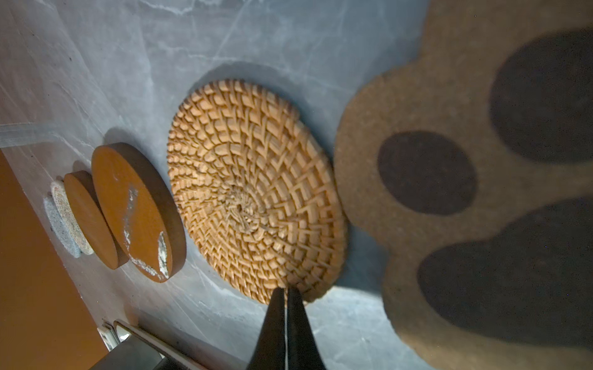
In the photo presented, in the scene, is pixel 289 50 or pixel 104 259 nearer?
pixel 289 50

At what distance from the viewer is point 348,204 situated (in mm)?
71

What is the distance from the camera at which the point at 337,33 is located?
62 millimetres

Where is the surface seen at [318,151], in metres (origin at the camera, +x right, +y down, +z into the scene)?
(0.007, -0.011, 0.071)

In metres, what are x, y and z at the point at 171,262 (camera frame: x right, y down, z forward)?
(-0.089, 0.051, 0.148)

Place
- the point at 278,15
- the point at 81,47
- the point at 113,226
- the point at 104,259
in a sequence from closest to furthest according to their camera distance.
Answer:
the point at 278,15
the point at 81,47
the point at 113,226
the point at 104,259

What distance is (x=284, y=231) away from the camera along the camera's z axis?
0.088m

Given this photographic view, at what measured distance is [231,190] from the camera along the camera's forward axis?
0.321ft

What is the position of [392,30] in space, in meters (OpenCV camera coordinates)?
(0.025, -0.038, 0.055)

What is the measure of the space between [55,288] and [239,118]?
80.4 cm

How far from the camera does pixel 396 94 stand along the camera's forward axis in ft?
0.177

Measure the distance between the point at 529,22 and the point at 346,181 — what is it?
0.048 meters

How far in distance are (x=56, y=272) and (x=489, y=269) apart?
33.49 inches

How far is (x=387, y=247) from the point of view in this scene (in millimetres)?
69

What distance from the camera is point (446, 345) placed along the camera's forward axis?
7.1cm

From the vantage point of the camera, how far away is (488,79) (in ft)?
0.149

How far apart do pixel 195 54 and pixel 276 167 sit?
0.062 m

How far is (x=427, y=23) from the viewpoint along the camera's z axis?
1.85 inches

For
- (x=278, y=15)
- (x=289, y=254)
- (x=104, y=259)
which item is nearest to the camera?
(x=278, y=15)

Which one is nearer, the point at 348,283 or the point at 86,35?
the point at 348,283

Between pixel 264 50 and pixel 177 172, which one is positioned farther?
pixel 177 172

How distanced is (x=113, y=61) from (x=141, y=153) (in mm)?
55

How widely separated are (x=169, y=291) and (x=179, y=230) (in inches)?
3.84
